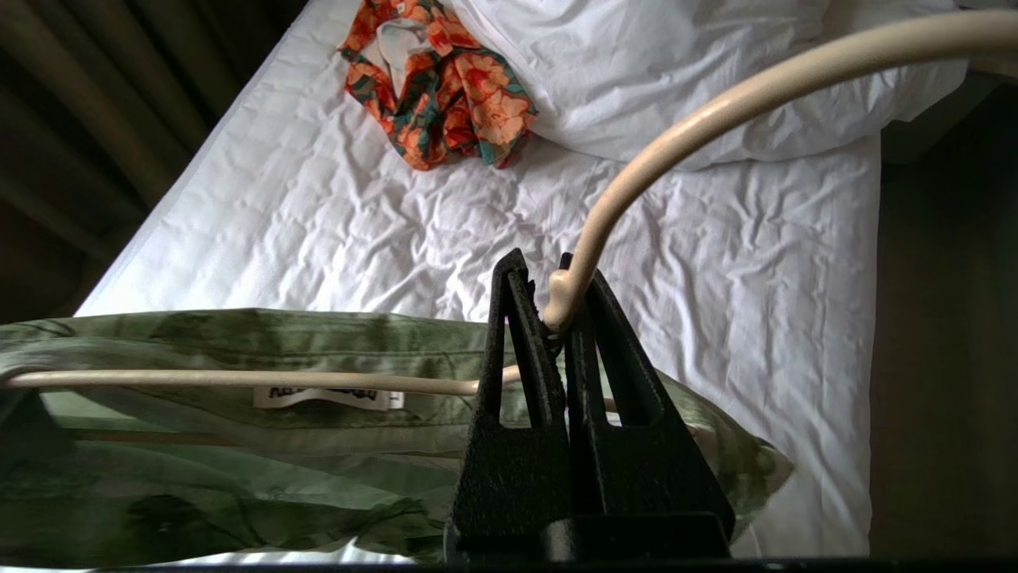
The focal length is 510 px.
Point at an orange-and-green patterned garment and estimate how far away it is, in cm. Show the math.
Position in the image: (437, 88)
Opposite edges: (382, 127), (480, 44)
Size in the image = √((480 - 382)² + (127 - 44)²) = 128 px
Physical size ≈ 22.5 cm
Distance = focal length × physical size / size in the image = 510 × 22.5 / 128 = 89.6 cm
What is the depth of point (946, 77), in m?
0.910
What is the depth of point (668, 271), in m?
0.799
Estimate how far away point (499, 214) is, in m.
0.854
